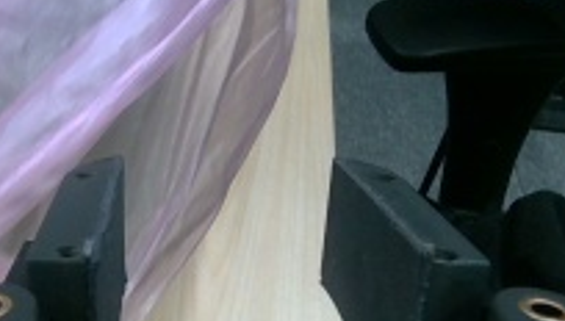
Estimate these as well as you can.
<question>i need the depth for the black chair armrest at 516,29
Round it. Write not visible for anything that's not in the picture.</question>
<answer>Maybe 0.54 meters.</answer>
